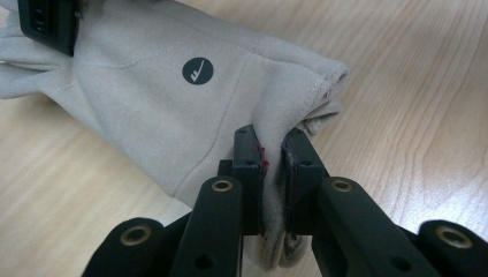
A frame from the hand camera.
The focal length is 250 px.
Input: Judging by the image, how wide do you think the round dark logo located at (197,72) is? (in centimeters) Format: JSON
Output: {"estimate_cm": 1.7}
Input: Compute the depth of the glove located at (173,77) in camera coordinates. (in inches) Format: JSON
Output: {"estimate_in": 5.5}
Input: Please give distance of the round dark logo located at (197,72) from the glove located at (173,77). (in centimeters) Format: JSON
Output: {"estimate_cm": 1.4}
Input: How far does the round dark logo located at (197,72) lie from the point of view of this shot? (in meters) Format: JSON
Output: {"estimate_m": 0.137}
